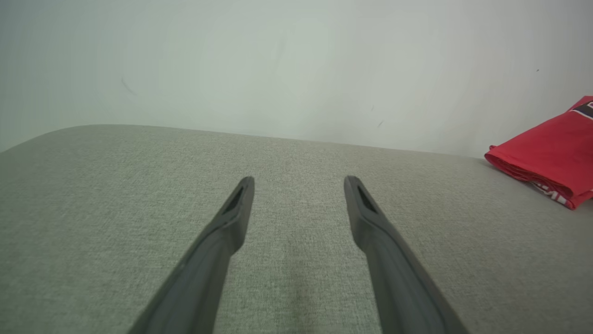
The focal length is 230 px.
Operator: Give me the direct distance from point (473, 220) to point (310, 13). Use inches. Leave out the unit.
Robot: 16.5
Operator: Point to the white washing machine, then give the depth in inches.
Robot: White washing machine not visible
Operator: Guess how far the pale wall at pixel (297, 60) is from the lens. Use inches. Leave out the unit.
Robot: 18.0
